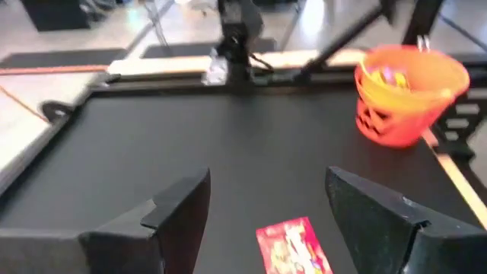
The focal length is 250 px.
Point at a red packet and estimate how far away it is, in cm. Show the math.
Position in the image: (294, 245)
Edges: (263, 260), (319, 244)
Size in the image = √((319 − 263)² + (260 − 244)²) = 58 px
Actual size ≈ 7.4 cm
Depth = focal length × actual size / size in the image = 250 × 7.4 / 58 = 31.9 cm
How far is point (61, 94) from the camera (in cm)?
237.6
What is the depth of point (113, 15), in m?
4.08
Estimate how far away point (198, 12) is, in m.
3.84
